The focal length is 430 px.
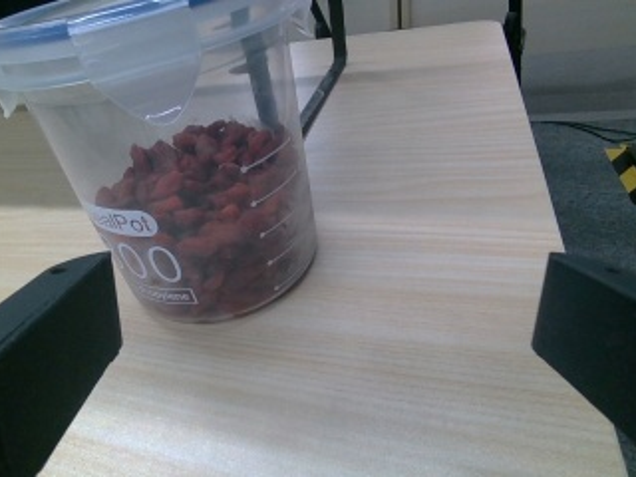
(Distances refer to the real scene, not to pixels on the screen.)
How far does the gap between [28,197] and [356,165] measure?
288 millimetres

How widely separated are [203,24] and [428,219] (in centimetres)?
16.3

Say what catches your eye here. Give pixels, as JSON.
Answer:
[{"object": "tub", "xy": [195, 189]}]

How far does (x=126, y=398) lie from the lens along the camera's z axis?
18.2cm

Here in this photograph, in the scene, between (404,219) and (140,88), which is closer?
(140,88)

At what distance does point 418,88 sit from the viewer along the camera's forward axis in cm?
42.2

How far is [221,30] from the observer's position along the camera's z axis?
15.0cm

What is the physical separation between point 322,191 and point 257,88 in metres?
0.129

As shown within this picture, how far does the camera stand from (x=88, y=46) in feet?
0.442

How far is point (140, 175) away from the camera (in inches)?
6.59

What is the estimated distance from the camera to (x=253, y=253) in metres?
0.200

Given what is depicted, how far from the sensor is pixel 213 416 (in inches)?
6.75

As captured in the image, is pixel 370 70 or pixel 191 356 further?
pixel 370 70

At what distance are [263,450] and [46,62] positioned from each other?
15.7cm

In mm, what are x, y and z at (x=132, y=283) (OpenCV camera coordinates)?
(-93, 22, 210)

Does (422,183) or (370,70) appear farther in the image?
(370,70)

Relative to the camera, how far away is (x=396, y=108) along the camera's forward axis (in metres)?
0.389

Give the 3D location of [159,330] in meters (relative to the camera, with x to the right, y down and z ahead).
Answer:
(-0.080, 0.047, 0.211)
